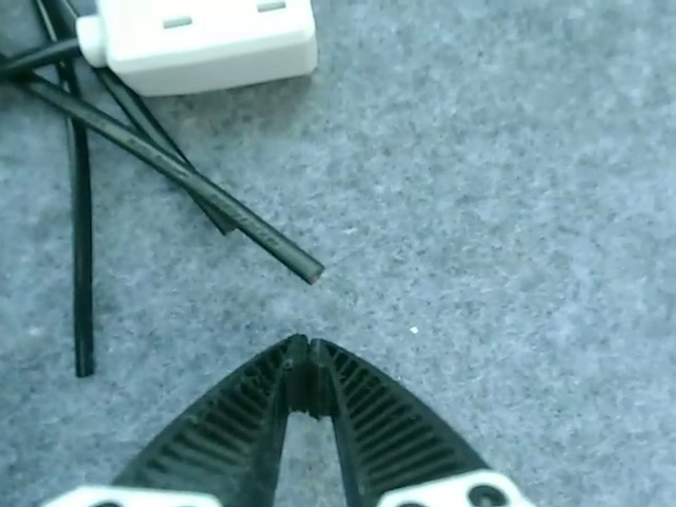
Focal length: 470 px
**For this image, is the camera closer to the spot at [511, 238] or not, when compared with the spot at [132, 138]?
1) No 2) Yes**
1) No

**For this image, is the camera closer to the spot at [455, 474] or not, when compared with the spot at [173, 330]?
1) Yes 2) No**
1) Yes

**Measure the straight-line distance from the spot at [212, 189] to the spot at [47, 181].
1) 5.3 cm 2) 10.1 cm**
1) 5.3 cm

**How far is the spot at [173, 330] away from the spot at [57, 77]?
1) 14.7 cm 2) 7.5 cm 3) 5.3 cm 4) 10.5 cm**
2) 7.5 cm

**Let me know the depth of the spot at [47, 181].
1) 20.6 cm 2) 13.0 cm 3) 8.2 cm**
2) 13.0 cm

